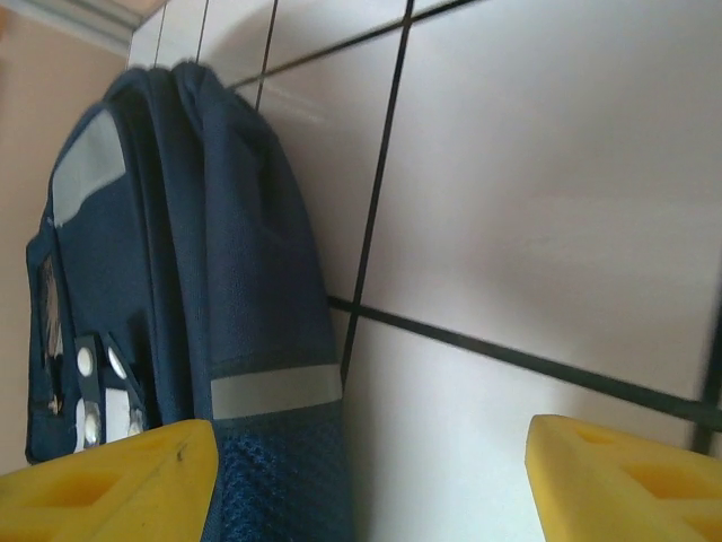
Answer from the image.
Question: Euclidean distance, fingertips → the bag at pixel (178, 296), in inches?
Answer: approx. 3.9 inches

